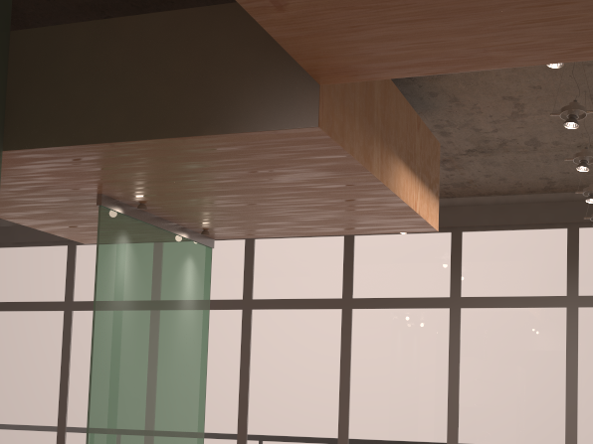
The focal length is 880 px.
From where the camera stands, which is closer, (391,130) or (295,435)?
(391,130)

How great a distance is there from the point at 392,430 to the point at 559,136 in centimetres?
310

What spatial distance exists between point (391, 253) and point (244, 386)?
6.24 ft

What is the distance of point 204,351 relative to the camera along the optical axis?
5973mm

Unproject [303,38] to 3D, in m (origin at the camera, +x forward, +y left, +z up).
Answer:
(3.24, -0.03, 0.65)

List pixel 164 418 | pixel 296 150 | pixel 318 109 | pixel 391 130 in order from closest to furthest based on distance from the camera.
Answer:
pixel 318 109, pixel 296 150, pixel 391 130, pixel 164 418

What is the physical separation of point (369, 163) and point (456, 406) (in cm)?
390

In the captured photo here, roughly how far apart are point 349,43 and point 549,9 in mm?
722

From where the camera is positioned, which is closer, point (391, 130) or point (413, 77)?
point (391, 130)

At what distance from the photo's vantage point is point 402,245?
26.4 feet

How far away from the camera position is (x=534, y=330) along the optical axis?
7415 millimetres

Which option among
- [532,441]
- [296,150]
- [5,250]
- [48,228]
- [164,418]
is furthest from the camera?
[5,250]

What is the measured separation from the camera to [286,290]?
27.5 feet

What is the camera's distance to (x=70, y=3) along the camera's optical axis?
14.8 feet

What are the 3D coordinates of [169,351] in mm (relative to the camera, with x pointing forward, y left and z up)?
(5555, 801, -817)

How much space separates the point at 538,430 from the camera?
7.22m

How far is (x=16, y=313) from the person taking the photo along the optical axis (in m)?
9.50

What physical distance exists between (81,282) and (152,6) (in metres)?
5.29

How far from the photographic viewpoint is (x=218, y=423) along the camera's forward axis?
27.4 ft

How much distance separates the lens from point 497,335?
7.52 metres

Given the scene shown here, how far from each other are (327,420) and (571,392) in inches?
87.3

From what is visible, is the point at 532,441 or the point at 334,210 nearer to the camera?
the point at 334,210

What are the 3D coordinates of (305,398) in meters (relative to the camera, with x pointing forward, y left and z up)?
(8.08, -0.08, -1.65)
